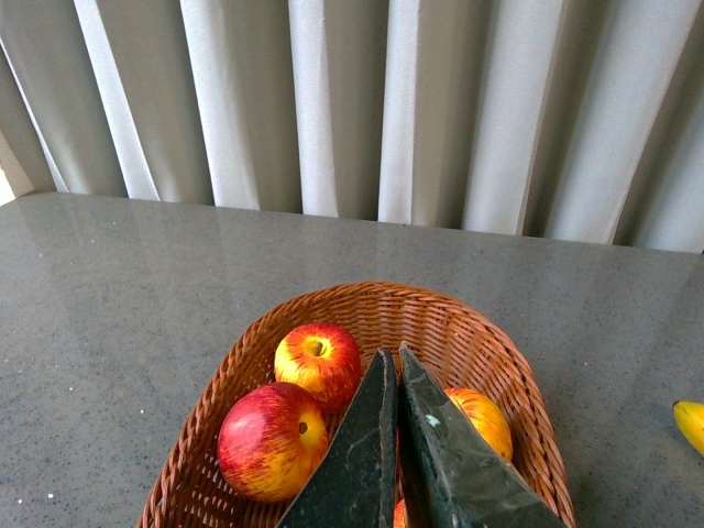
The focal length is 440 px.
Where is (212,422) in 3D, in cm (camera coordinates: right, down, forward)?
(-9.6, 10.6, 30.2)

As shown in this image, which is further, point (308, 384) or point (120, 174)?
point (120, 174)

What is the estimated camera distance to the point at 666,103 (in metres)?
0.532

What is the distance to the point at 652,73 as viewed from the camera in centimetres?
49.8

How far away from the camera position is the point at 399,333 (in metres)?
0.419

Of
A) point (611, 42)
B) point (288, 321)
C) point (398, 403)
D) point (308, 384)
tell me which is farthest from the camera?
point (611, 42)

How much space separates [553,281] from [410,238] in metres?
0.202

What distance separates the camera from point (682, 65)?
0.509 meters

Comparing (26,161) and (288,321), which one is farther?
(26,161)

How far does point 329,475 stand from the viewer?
0.062m

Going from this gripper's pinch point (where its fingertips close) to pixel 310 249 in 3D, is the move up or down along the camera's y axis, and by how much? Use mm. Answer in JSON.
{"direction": "up", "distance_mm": 49}

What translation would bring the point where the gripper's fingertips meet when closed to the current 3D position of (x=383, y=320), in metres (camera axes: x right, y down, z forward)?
(0.022, 0.028, 0.319)

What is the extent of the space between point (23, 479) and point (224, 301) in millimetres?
242

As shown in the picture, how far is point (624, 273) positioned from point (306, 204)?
1.514 ft

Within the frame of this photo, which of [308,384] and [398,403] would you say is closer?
[398,403]

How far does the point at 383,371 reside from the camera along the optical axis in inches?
3.45

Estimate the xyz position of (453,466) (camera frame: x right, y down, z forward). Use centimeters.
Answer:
(1.5, 2.9, 6.4)

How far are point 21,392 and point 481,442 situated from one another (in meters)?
0.469

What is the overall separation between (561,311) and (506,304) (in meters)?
0.061

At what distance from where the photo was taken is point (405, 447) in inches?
3.31

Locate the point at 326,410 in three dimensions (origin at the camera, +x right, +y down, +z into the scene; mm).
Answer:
(-19, 109, 338)

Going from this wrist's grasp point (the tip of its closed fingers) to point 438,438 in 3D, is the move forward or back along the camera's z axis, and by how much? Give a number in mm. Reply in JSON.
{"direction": "back", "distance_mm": 32}

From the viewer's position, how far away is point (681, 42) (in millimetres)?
476

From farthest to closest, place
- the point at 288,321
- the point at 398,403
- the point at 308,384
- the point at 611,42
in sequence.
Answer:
the point at 611,42
the point at 288,321
the point at 308,384
the point at 398,403

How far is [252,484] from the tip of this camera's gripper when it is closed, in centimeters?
20.7

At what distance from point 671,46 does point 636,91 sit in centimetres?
5.2

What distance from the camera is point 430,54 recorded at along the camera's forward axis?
52.3 centimetres
